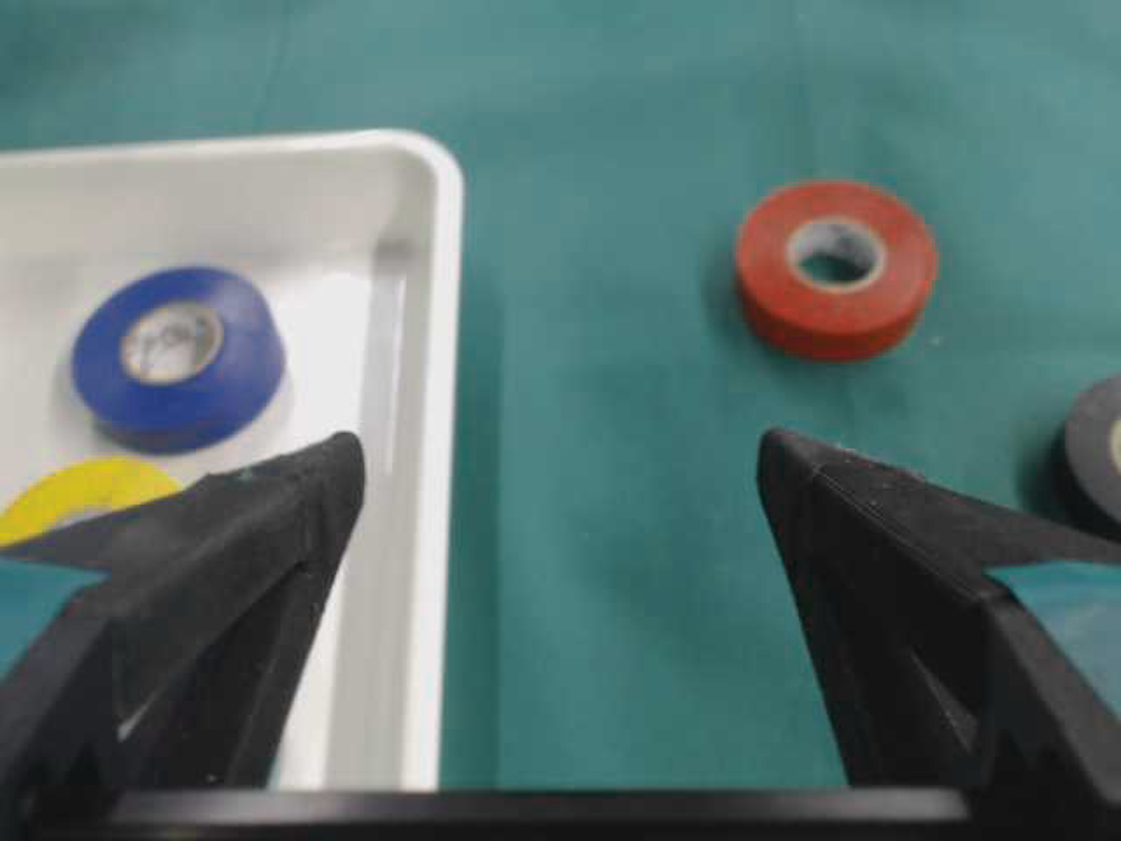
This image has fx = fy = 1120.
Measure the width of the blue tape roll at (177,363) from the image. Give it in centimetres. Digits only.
7.3
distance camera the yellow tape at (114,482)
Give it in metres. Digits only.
0.385
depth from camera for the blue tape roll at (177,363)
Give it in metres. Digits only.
0.421
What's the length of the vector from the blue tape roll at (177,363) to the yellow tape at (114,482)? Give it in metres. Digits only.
0.056
